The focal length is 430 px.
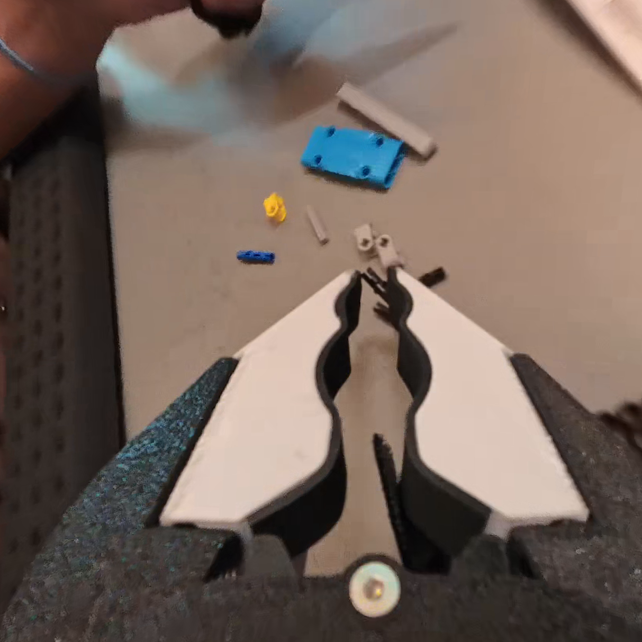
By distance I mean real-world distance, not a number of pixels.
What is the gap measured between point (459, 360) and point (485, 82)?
0.523ft

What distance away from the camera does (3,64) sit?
0.309 metres

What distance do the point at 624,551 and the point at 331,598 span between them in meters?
0.041

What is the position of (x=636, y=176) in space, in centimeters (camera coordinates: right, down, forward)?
(11.7, -5.4, 14.2)

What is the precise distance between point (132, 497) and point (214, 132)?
27.1 centimetres

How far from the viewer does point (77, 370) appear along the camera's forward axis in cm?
27.8

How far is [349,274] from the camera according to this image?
12.8cm

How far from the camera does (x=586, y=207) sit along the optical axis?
0.491 ft

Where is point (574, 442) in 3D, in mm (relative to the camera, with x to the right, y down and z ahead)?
(45, 21, 69)

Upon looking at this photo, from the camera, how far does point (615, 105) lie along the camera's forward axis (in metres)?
0.151

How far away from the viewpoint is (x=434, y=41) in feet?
0.681

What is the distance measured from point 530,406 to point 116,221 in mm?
325

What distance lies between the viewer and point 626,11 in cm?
14.8

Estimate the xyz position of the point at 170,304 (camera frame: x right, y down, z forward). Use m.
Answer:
(-0.089, -0.011, 0.276)

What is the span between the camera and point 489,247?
0.169 m

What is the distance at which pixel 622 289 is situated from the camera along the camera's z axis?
0.137 metres
